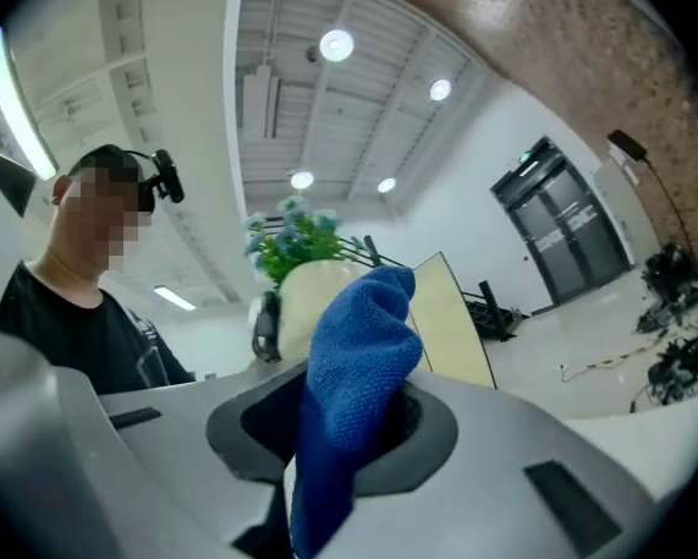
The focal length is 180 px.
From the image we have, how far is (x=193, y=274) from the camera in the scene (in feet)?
8.701

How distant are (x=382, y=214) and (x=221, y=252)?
600.8cm

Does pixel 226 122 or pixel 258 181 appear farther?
pixel 258 181

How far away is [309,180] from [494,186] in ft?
15.778

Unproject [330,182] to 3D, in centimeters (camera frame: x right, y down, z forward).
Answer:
(-60.5, -334.1, 586.9)

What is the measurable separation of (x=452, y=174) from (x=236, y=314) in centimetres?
700.9

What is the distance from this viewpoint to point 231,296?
383.1 centimetres

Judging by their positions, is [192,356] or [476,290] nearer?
[192,356]

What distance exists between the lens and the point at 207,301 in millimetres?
3692

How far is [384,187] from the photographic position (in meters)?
5.415

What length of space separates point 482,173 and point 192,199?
5968 mm

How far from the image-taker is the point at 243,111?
2.736 meters

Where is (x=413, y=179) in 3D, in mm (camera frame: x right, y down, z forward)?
(2395, -3601, 6009)

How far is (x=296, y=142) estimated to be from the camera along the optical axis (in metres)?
4.116

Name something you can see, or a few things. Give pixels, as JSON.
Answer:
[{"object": "pot", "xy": [313, 295]}, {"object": "cloth", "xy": [355, 383]}]

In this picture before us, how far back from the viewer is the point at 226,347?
3.459 m

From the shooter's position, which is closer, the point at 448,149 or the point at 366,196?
the point at 448,149

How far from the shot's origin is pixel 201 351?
319.7 cm
